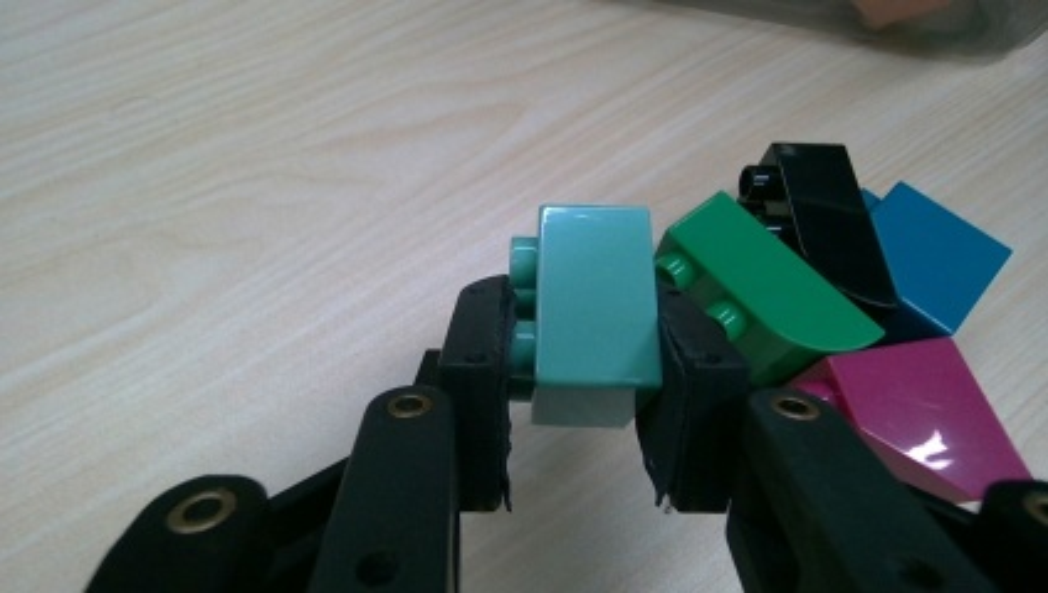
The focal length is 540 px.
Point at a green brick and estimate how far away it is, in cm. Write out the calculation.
Pixel: (769, 297)
Opposite edges: (673, 228), (818, 355)
Size in the image = sqrt((818 - 673)**2 + (355 - 228)**2) = 193 px
Real size ~ 4.1 cm
Depth = focal length * real size / size in the image = 540 * 4.1 / 193 = 11.5 cm
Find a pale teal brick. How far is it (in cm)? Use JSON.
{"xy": [594, 297], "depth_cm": 9.4}
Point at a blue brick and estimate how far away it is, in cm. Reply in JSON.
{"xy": [930, 255], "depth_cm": 12.5}
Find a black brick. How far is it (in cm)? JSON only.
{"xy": [824, 208], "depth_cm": 12.9}
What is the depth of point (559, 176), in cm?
17.1
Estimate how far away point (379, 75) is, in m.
0.190
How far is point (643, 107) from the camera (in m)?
0.186
